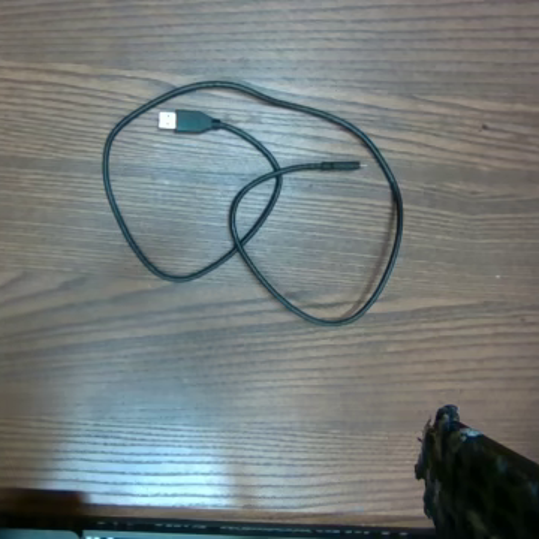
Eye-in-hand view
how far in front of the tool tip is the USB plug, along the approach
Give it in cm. roughly 31.4 centimetres
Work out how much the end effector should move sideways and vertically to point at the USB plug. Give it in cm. left 1.0 centimetres, up 1.1 centimetres
